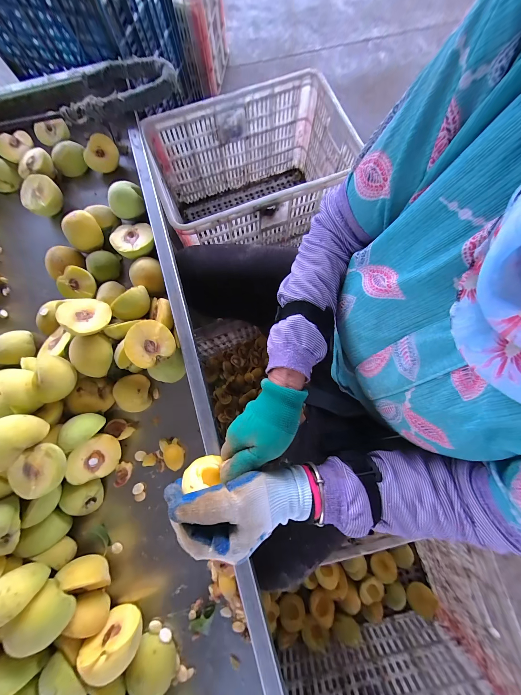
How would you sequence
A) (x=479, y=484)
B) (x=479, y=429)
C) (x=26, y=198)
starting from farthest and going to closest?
(x=26, y=198) → (x=479, y=484) → (x=479, y=429)

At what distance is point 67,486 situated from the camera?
1.067 feet

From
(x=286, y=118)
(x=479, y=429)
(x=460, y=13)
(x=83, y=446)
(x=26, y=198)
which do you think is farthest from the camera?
(x=460, y=13)

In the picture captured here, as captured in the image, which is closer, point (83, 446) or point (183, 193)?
point (83, 446)

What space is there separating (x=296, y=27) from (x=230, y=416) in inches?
54.19

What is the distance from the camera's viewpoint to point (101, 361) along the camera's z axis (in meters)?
0.353

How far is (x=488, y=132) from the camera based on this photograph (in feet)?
0.493

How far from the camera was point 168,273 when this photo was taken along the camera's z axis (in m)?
0.383

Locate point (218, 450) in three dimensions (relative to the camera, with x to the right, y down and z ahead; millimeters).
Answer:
(-55, 134, 318)

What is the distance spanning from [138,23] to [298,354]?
84.3 centimetres

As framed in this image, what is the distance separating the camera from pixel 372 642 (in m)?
0.570

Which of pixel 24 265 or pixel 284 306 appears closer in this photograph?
pixel 284 306

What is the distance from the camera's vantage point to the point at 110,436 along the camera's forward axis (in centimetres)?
35.7

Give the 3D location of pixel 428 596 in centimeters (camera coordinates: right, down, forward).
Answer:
(41.3, 61.2, 60.3)

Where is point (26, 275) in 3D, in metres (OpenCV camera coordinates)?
(-0.424, -0.131, 0.444)

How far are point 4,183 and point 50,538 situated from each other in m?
0.601

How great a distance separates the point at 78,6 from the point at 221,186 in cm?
44.7

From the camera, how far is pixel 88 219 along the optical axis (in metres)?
0.402

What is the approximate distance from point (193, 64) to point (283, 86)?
1.129ft

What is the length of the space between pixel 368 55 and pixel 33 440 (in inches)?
60.64

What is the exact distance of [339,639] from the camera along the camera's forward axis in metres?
0.566

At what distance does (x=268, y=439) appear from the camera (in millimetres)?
241

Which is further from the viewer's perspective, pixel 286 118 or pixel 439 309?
pixel 286 118
